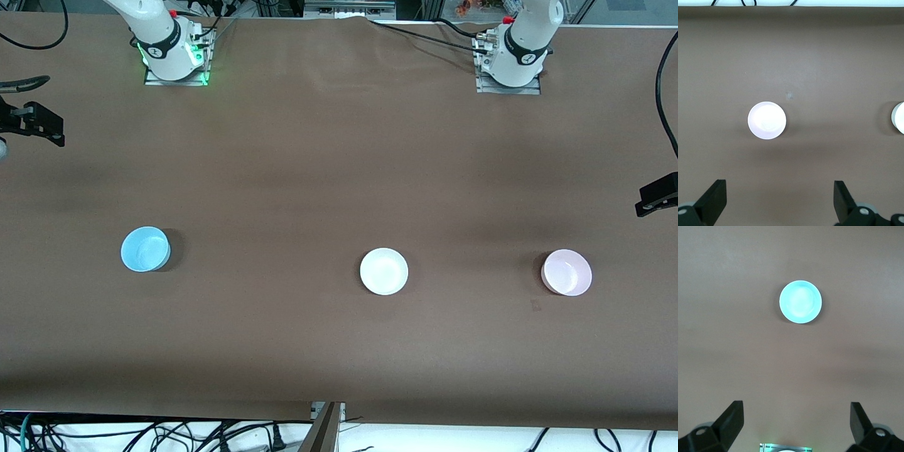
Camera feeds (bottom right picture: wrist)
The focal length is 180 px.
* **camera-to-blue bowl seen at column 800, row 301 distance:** 21.8 inches.
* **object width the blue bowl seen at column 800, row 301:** 4.8 inches.
